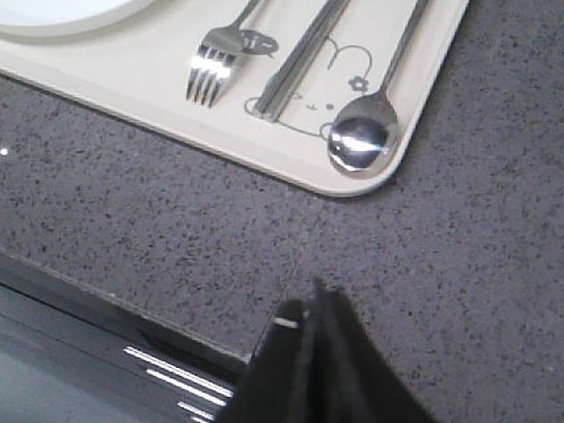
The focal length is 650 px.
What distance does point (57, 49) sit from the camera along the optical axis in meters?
0.400

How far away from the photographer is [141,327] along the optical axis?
341 mm

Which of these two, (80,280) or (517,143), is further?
(517,143)

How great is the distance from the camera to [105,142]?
14.45 inches

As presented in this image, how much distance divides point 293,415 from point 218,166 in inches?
11.24

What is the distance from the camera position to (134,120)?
36.2 cm

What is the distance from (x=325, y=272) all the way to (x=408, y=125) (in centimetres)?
10.0

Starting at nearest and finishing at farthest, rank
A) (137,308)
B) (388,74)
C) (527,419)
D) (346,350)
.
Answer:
(346,350), (527,419), (137,308), (388,74)

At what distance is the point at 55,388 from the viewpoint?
44.76 inches

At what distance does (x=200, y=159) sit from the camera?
1.180 feet

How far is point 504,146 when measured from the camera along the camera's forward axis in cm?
35.3

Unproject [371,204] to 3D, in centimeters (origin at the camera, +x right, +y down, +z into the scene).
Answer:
(4.7, -0.4, 34.2)

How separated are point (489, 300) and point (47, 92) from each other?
0.273 m

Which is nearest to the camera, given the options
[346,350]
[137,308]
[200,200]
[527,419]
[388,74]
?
[346,350]

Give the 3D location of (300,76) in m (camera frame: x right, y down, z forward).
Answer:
(0.011, -0.080, 0.381)

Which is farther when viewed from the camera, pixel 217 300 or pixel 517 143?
pixel 517 143

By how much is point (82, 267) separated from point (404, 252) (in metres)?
0.162

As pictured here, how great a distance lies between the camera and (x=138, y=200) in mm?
349

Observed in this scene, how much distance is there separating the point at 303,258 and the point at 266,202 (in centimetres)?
3.8

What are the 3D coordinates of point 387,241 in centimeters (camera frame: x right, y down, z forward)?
(5.4, 1.5, 33.1)

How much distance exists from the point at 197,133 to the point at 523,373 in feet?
0.679

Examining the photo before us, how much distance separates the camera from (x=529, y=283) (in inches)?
12.47

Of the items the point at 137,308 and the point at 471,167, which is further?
the point at 471,167
